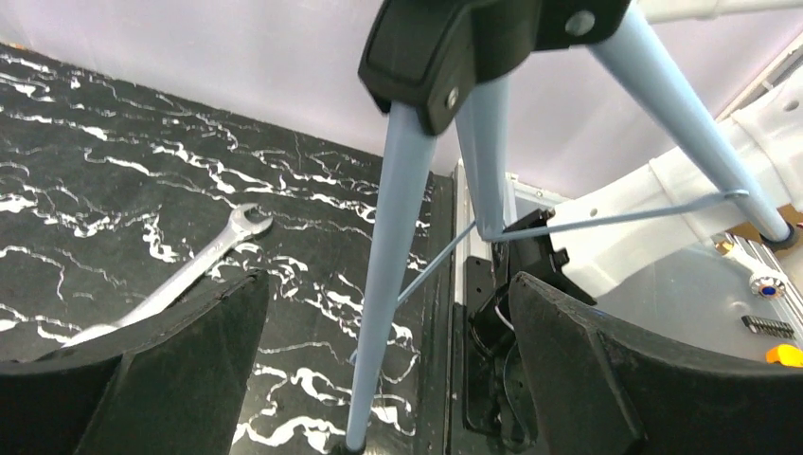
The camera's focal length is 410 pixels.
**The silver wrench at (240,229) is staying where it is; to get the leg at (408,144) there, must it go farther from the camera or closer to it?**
Farther.

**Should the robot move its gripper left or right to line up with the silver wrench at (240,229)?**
Left.

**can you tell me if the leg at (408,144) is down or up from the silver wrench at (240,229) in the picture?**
Up.

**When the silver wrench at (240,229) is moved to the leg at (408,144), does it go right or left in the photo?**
Right.

